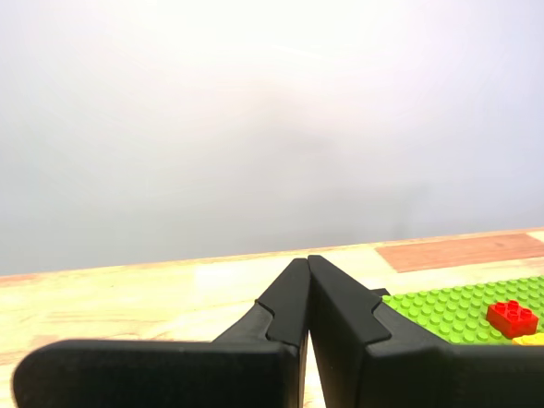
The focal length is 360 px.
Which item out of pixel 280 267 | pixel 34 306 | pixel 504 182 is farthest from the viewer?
pixel 504 182

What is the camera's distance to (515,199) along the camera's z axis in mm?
806

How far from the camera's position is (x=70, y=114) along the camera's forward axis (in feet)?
1.91

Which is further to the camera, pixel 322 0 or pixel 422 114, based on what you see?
pixel 422 114

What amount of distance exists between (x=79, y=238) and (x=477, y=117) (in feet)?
2.60

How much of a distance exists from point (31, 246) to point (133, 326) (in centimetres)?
38.4

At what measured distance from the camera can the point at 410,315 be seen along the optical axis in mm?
397

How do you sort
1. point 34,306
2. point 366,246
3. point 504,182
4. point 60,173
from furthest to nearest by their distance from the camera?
point 504,182
point 60,173
point 366,246
point 34,306

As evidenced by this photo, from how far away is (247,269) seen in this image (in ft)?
1.63

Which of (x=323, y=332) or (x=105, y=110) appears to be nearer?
(x=323, y=332)

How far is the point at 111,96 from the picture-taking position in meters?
0.58

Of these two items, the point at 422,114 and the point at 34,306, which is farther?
the point at 422,114

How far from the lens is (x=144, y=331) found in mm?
372

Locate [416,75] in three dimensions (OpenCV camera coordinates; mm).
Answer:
(267, -238, 669)

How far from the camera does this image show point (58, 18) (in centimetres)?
53.6

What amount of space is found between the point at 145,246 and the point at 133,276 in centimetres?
21.1

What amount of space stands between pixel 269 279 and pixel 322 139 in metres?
0.31

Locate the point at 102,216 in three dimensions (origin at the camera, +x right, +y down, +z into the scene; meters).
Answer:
(-0.301, 0.022, 0.644)

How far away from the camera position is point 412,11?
2.067 feet

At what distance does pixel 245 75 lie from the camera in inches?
24.08

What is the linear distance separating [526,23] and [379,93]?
312 millimetres

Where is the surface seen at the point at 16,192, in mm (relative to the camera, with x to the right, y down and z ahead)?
(-429, -19, 604)

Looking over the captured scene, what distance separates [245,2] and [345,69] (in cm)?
20.3
